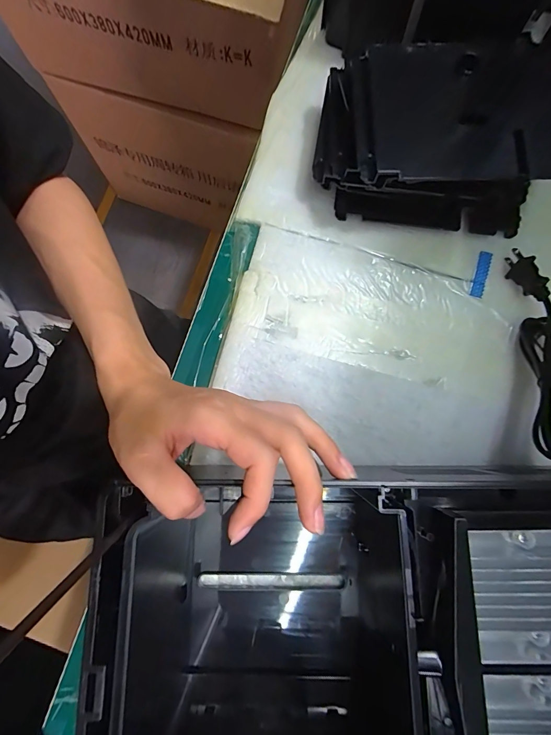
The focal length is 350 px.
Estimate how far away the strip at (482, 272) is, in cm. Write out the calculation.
Edge pixels: (486, 251), (474, 297)
Physical size ~ 4.7 cm
Size in pixels = sqrt((486 - 474)**2 + (297 - 251)**2) = 48 px
Depth = focal length * physical size / size in pixels = 350 * 4.7 / 48 = 34.3 cm
